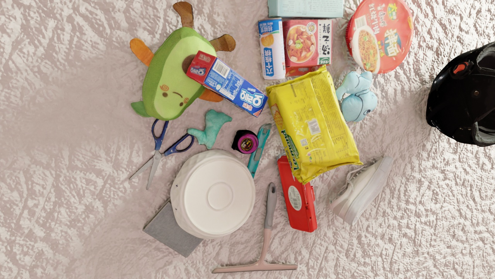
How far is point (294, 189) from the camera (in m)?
0.86
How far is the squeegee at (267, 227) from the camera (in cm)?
90.7
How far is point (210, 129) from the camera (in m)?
0.78
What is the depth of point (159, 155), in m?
0.77
